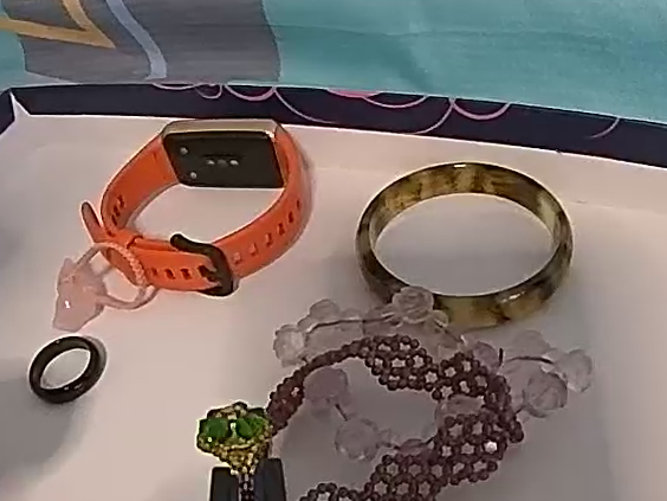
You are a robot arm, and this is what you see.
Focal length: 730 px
Q: What gripper opening do I need for the orange watch at x=205, y=154 (centimeters)? Tell me briefly.
A: The breadth of the orange watch at x=205, y=154 is about 6.9 cm.
